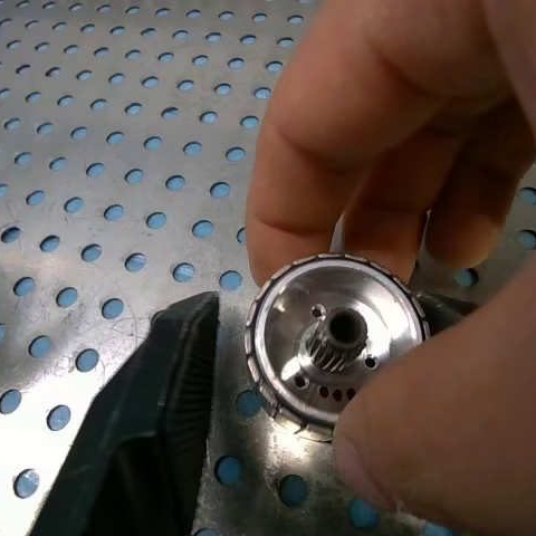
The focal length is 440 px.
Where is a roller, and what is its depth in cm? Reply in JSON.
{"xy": [336, 351], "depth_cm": 8.7}
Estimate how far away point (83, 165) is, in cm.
14.6
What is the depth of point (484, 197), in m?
0.105
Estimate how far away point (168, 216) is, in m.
0.133
